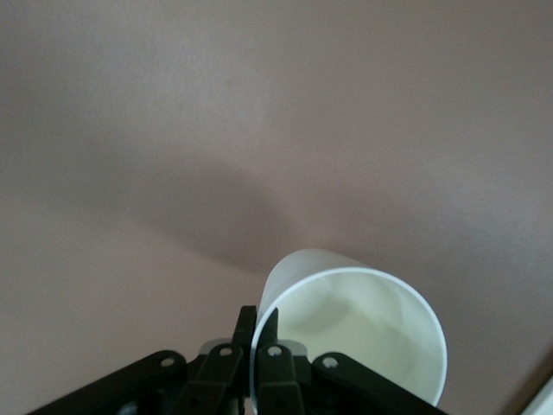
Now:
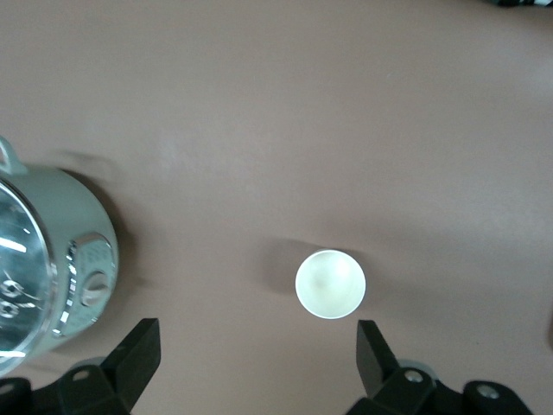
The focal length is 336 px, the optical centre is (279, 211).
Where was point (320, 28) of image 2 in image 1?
out of view
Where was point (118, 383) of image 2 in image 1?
on the gripper
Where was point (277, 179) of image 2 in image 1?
[140, 82]
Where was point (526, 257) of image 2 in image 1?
[501, 317]
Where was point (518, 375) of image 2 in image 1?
out of view
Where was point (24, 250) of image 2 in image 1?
out of view
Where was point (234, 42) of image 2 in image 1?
out of view
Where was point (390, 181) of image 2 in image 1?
[327, 138]
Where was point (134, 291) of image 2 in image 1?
out of view
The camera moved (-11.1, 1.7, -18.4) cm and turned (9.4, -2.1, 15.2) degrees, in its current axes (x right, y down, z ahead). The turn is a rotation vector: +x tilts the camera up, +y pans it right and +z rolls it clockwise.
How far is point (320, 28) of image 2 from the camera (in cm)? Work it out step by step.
In image 1: out of view, so can't triangulate
Estimated depth ≈ 43.9 cm
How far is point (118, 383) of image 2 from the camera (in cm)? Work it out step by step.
In image 1: it moves with the camera, so can't triangulate
Estimated depth ≈ 11.4 cm
